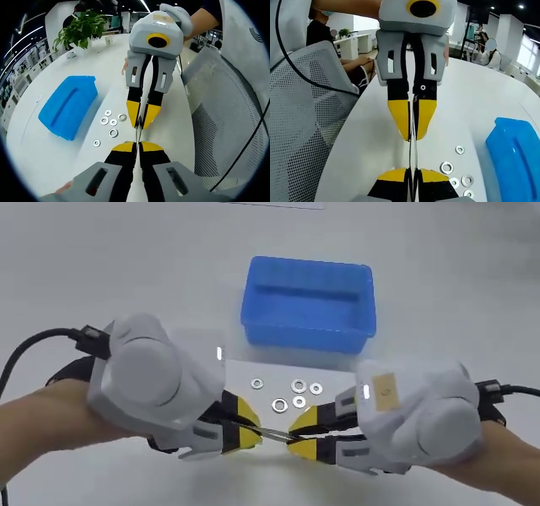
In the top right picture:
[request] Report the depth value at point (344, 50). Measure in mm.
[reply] 2859 millimetres.
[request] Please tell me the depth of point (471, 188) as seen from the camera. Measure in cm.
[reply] 10.3 centimetres.
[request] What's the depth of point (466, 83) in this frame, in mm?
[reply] 368 millimetres.
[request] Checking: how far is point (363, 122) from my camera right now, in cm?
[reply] 19.7 centimetres.
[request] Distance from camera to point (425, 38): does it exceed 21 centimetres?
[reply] Nope.
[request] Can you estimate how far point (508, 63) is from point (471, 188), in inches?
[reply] 99.4 inches.
